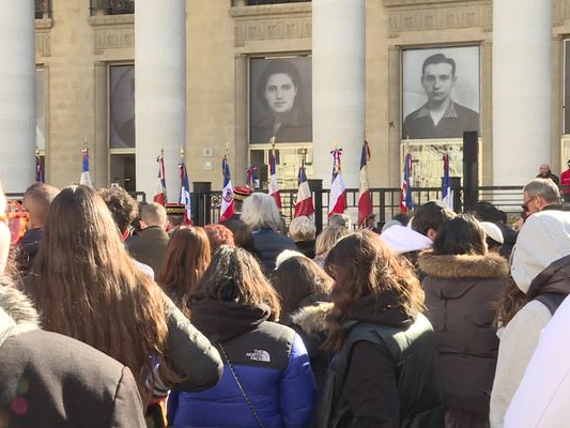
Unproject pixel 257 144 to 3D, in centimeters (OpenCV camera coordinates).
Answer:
(-71, -176, 2411)

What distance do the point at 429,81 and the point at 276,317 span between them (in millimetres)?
18898

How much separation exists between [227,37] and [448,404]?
66.7 feet

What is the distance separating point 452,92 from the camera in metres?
22.3

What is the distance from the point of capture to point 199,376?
3.23 m

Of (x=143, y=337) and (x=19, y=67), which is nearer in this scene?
(x=143, y=337)

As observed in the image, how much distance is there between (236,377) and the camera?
4.02 m

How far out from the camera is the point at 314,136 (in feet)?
59.7

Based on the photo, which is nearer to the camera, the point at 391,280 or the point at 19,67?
the point at 391,280

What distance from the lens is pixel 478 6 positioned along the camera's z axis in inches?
866

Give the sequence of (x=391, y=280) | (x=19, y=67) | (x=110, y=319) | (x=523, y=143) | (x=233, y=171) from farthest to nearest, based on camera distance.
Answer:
(x=233, y=171) → (x=19, y=67) → (x=523, y=143) → (x=391, y=280) → (x=110, y=319)

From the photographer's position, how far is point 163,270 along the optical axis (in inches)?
198

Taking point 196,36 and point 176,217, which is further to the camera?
point 196,36

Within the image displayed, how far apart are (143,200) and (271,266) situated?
11.4m

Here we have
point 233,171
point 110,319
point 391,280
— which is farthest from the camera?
point 233,171

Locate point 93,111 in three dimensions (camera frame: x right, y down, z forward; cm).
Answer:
(-512, -273, 2530)

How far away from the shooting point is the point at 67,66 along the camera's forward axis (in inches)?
1004

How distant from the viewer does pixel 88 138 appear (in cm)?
2530

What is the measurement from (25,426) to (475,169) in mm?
12907

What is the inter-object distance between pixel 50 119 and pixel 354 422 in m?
23.0

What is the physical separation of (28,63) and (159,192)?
19.0 feet

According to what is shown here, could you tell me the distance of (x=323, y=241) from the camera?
6690 mm

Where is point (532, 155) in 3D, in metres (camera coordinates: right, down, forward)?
(4.46, -1.05, 17.05)
